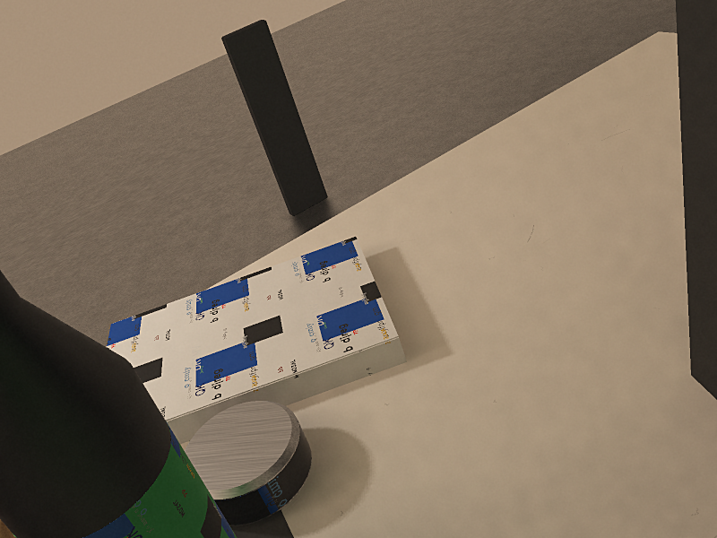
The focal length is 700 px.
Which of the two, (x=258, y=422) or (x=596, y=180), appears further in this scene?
(x=596, y=180)

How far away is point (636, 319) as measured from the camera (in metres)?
0.511

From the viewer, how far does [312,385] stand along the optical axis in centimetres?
53.8

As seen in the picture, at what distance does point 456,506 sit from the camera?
42.4 centimetres

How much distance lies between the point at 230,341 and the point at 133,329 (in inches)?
4.67

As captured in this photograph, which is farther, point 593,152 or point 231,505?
point 593,152

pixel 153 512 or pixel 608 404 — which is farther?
pixel 608 404

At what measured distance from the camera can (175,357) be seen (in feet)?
1.947

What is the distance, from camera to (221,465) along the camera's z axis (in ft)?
1.502

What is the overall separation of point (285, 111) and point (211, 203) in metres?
0.628

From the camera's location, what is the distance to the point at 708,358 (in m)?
0.425

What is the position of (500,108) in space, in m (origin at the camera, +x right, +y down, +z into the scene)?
(0.555, -0.625, 2.743)

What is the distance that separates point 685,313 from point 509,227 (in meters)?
0.196

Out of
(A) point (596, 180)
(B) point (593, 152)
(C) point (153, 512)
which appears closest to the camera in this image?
(C) point (153, 512)

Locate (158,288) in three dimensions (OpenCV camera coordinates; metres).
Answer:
(-0.664, 0.064, 2.329)

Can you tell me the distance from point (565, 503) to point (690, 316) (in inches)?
5.37

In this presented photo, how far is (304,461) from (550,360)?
18.8cm

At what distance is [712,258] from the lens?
1.245 feet

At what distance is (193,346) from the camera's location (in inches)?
23.59

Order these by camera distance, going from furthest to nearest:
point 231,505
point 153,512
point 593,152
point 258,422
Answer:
point 593,152 > point 258,422 > point 231,505 > point 153,512

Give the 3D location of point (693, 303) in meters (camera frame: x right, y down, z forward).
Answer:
(0.199, 0.021, 0.418)

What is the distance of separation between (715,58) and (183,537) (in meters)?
0.321

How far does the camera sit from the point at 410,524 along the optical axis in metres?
0.422
